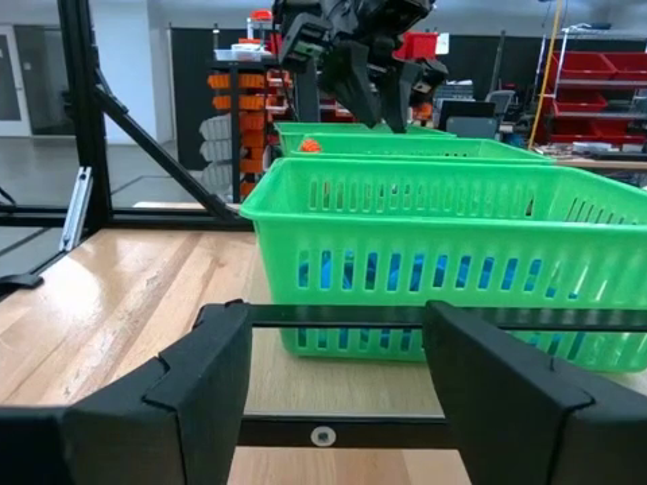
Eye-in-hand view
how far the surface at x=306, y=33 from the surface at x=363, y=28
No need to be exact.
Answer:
61 mm
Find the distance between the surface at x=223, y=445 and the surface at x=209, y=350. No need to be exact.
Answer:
19 mm
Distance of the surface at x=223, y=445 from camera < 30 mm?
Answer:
No
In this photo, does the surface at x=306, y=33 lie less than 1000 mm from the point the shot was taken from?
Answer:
Yes
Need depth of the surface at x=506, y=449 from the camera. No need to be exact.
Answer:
74 mm
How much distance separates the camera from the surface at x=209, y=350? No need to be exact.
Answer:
75 mm
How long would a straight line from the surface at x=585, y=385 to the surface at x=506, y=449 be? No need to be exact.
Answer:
17 mm
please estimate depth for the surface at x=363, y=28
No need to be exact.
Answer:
428 mm
